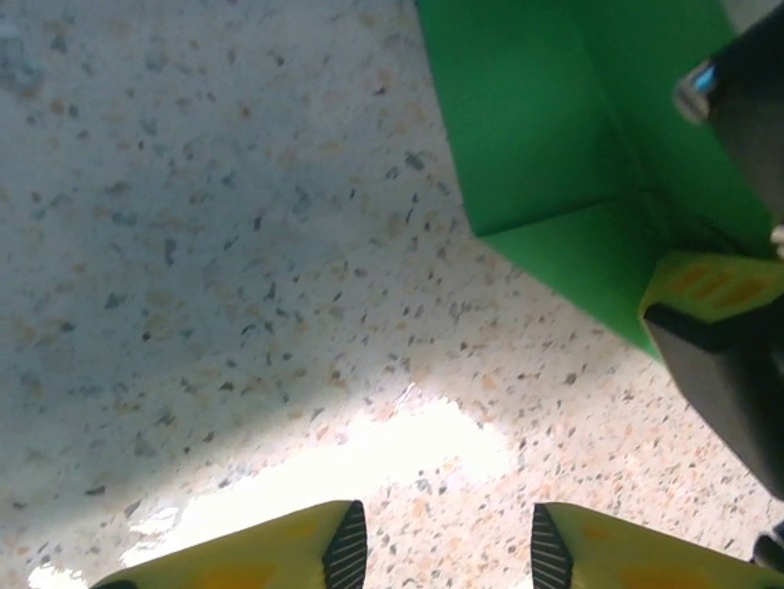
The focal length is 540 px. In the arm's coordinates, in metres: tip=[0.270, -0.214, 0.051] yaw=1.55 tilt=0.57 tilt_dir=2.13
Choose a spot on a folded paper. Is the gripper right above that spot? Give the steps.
Folded paper: at (551, 124)
Where the gripper would land: (368, 448)
Error right in the image: about 0.048 m
Error up in the image: about 0.078 m
Image right, in the arm's axes = (cos(yaw), sin(yaw)) = (cos(1.55), sin(1.55)) = (0.021, 1.000)
Image up, in the arm's axes = (-sin(yaw), cos(yaw)) = (-1.000, 0.021)
Move = error right * image right + error up * image up = 0.048 * (0.021, 1.000) + 0.078 * (-1.000, 0.021) = (-0.077, 0.050) m
Goal = tip + move = (0.270, -0.214) + (-0.077, 0.050) = (0.193, -0.164) m
Distance to move = sqrt((-0.077)^2 + 0.050^2) = 0.092 m
Lined up (within 0.02 m)? 0.092 >= 0.02, so no
